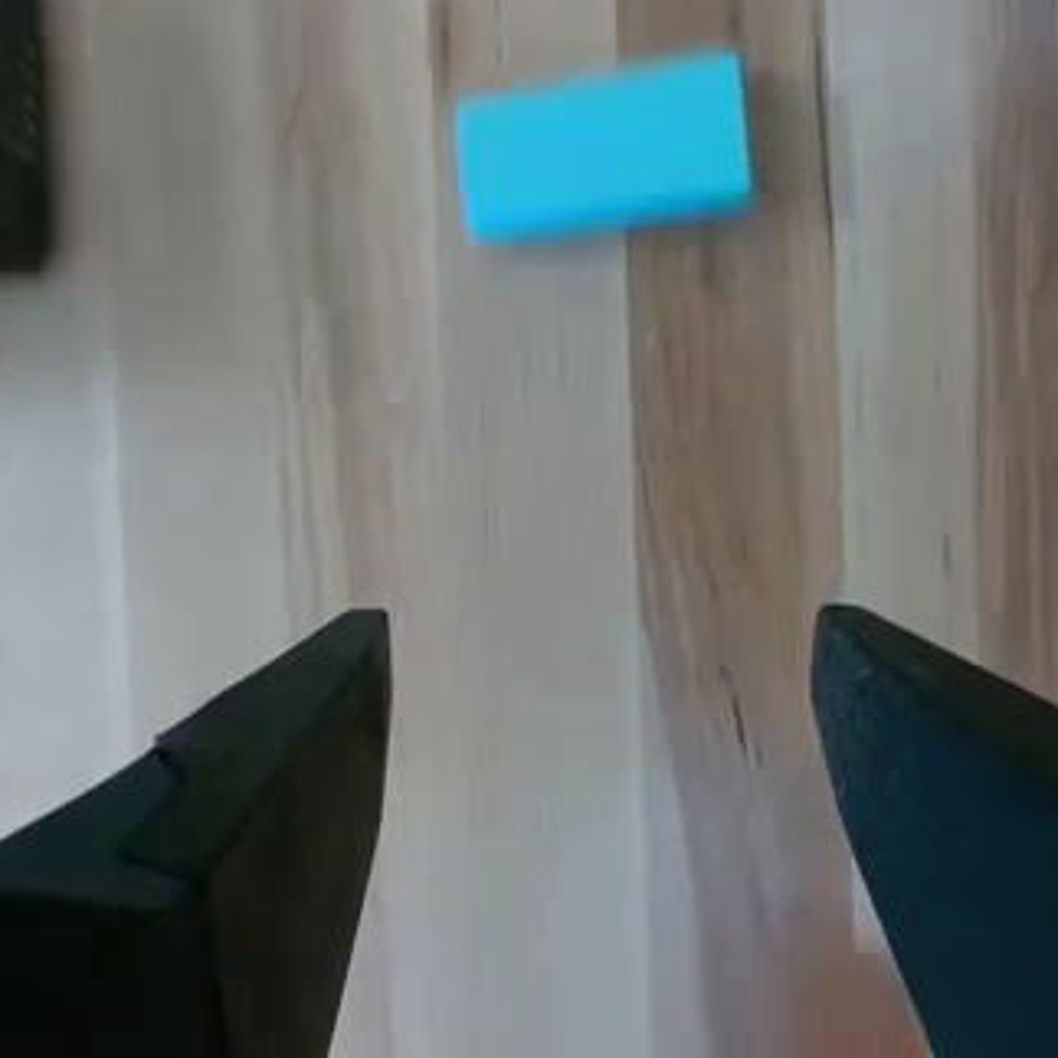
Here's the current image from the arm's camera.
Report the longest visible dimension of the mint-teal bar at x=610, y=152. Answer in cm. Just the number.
5.9
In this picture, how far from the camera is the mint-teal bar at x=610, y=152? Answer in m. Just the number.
0.219
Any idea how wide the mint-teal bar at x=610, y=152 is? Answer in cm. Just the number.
3.1
